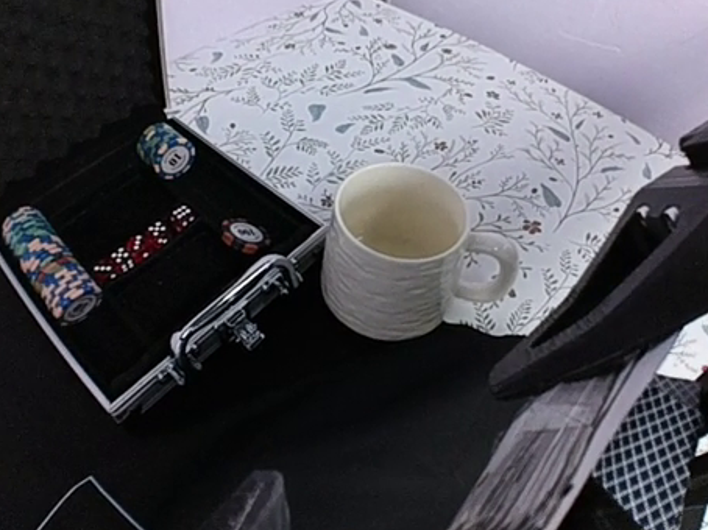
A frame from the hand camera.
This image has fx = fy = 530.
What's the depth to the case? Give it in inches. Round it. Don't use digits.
Twelve inches
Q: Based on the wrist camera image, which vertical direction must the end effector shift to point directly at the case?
Up
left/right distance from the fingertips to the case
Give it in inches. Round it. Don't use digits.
Eleven inches to the left
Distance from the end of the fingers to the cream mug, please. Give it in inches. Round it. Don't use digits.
Eleven inches
